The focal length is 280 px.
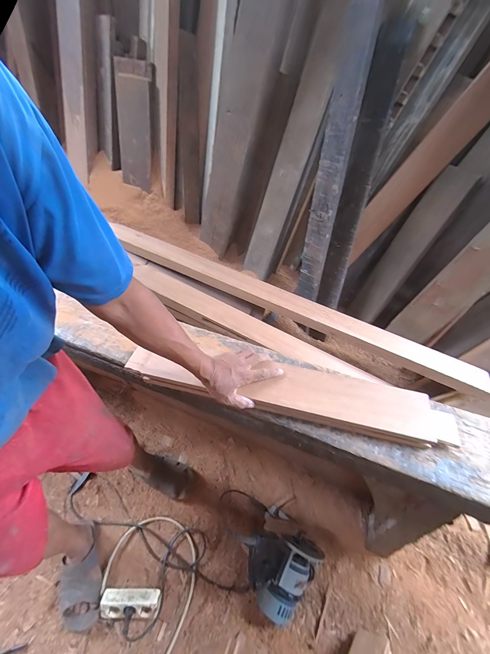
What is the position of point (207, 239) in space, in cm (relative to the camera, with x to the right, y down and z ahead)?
(-15.6, -36.4, 117.9)

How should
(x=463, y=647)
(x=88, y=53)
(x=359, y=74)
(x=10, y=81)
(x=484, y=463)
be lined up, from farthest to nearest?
(x=88, y=53) → (x=463, y=647) → (x=359, y=74) → (x=484, y=463) → (x=10, y=81)

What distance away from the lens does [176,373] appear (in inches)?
24.40

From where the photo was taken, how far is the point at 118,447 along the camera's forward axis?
26.61 inches

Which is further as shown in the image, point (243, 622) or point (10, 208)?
point (243, 622)

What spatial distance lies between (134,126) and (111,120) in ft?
0.272

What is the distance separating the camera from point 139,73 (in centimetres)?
97.8

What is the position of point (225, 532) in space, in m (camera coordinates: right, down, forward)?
(-0.065, 0.686, 0.949)

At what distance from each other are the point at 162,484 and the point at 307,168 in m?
1.149

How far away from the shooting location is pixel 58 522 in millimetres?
768

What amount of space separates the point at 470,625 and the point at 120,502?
1.094 m

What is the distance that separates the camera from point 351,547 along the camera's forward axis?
89.8 cm

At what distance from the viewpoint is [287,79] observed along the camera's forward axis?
2.580 feet

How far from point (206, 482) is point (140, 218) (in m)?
1.065

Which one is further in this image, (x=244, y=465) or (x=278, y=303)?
(x=244, y=465)

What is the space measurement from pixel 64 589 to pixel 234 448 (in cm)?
63.3

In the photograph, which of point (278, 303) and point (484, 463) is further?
point (278, 303)

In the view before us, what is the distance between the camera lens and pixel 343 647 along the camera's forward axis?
0.750 m

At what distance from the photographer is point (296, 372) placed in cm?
63.7

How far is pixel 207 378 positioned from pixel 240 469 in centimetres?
66.2

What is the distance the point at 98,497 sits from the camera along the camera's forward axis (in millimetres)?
1026

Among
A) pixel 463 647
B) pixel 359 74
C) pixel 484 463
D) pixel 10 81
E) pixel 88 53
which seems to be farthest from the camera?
pixel 88 53

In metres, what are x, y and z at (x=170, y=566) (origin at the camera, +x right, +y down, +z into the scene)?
(-0.233, 0.748, 0.888)
